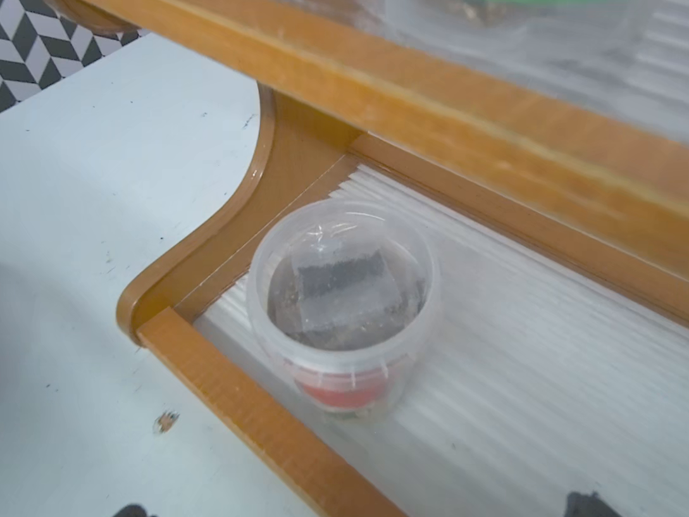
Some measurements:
Judging by depth only, is pixel (164,180) nearer to the viewer than pixel (135,355)?
[A] Yes
[B] No
Answer: B
Work out how far pixel (31,62) is from the camera's viewpoint.
[A] 64 centimeters
[B] 42 centimeters
Answer: B
What's the range from the camera to the shelf at (353,73)?
[A] 7 centimeters
[B] 11 centimeters
[C] 18 centimeters
Answer: A
Depth estimate for pixel (319,246), please.
[A] 59 centimeters
[B] 8 centimeters
[C] 30 centimeters
[D] 16 centimeters
Answer: D
What's the z-distance of pixel (459,169) from the camera?
[A] 12 centimeters
[B] 7 centimeters
[C] 4 centimeters
Answer: B
How far back from the lens is pixel (355,221)?
[A] 66 centimeters
[B] 16 centimeters
[C] 8 centimeters
[D] 32 centimeters
Answer: B
How much distance separates the camera from pixel (543,307)?
[A] 23 centimeters
[B] 14 centimeters
Answer: A
How distant is pixel (135,355) from the shelf at (353,73)?
[A] 20 centimeters
[B] 43 centimeters
Answer: A
